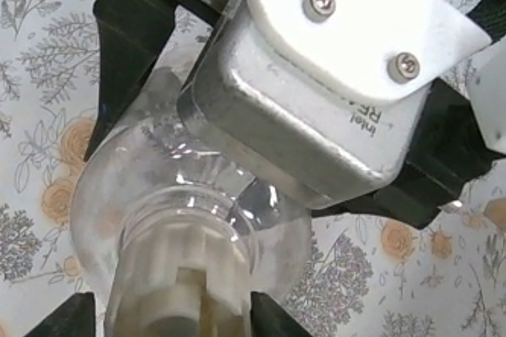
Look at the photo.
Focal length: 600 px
> Is the white cap at column 177, row 322 out of reach for the gripper fingertips if they can only go 0.05 metres in a straight line? (yes/no)
No.
> Is the distance from the gripper's pointing line to the bottle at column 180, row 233 at most 0.01 metres? (yes/no)
No.
